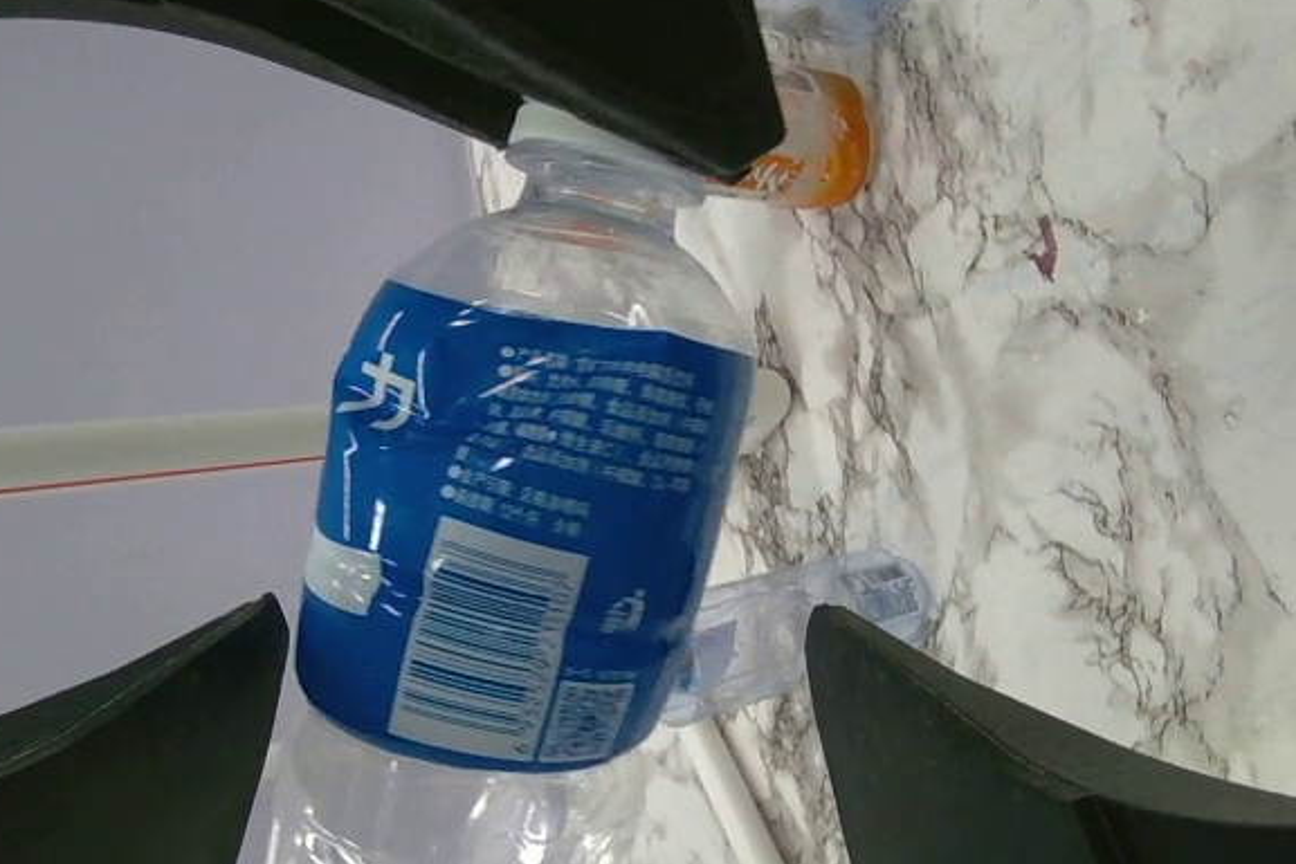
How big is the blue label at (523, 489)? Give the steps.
Physical size ≈ 6.5 cm
Edges: (473, 765), (554, 321)
Size in the image = √((554 − 473)² + (765 − 321)²) = 451 px
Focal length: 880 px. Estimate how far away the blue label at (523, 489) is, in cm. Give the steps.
Distance = focal length × physical size ÷ size in the image = 880 × 6.5 ÷ 451 = 12.7 cm
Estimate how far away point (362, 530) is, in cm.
12.9
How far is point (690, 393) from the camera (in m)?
0.125
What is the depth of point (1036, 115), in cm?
37.1
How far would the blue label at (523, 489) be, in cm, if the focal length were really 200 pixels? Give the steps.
Distance = focal length × physical size ÷ size in the image = 200 × 6.5 ÷ 451 = 2.9 cm
